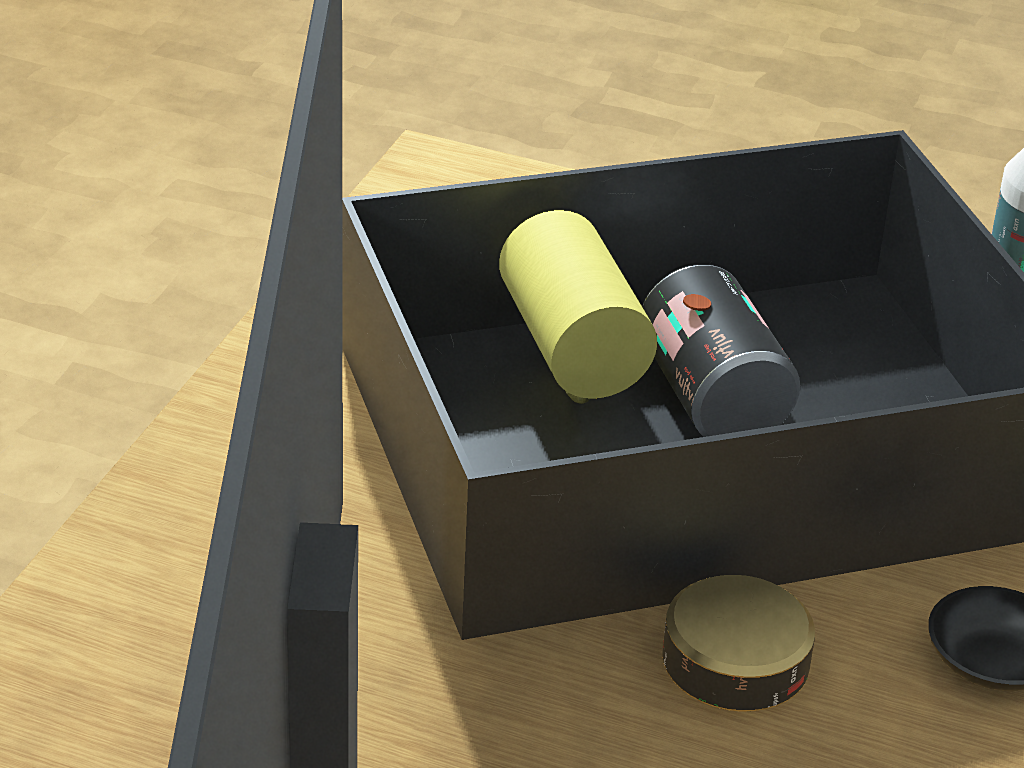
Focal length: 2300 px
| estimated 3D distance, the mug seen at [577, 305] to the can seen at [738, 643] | 0.25 m |
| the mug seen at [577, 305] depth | 1.43 m |
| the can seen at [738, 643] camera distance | 1.29 m |
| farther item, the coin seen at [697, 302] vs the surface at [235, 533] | The coin seen at [697, 302] |
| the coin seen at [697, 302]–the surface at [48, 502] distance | 1.22 m |
